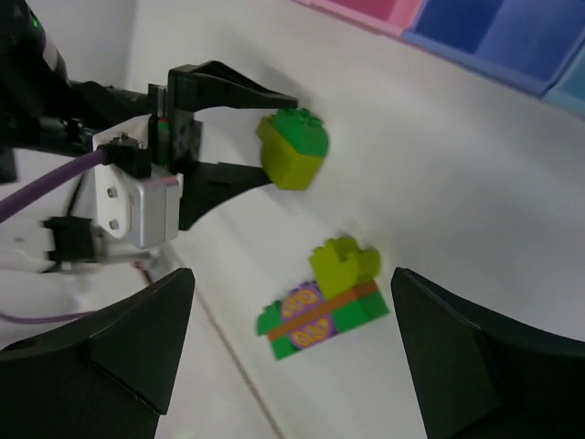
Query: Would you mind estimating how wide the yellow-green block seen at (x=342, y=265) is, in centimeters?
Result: 5.3 cm
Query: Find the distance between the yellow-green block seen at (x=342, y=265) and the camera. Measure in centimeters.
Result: 27.8 cm
